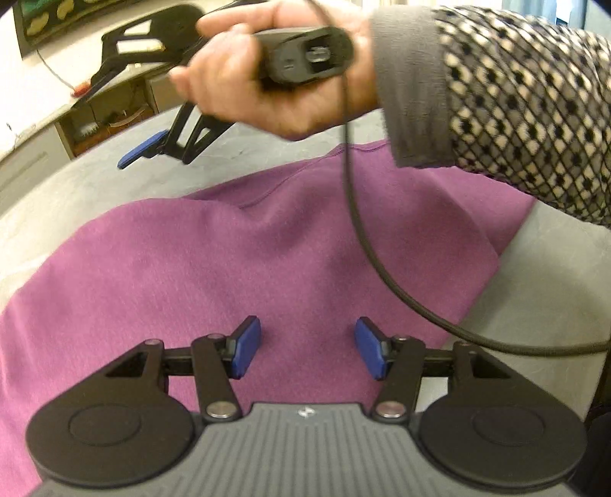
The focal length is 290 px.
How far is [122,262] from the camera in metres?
0.186

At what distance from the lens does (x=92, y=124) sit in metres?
1.023

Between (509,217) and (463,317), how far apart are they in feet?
0.417

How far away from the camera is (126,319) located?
159 mm

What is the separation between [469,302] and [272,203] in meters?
0.159

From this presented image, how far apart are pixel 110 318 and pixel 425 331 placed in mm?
204

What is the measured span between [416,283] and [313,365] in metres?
0.085

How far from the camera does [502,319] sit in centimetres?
15.3

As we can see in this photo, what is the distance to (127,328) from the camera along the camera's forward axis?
0.511ft

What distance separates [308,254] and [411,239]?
7.5cm

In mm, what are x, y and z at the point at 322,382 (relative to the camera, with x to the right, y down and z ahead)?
(8, 64, 134)

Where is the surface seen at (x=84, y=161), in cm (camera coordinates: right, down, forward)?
(-35.0, -14.7, 32.4)

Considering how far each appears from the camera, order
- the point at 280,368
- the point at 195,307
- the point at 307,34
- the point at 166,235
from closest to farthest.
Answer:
the point at 307,34 → the point at 280,368 → the point at 195,307 → the point at 166,235

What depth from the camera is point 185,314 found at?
162mm

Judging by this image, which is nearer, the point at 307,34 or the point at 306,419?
the point at 306,419

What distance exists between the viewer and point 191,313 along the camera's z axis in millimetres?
163

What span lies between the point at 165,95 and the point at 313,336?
137.4 centimetres

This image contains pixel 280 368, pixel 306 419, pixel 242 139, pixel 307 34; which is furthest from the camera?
pixel 242 139

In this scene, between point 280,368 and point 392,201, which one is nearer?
point 280,368

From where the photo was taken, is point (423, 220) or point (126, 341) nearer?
point (126, 341)

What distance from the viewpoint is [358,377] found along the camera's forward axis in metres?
0.134

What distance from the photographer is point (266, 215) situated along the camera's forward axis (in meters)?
0.210

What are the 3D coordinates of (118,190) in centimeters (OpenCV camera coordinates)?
(-20.7, -7.0, 25.7)
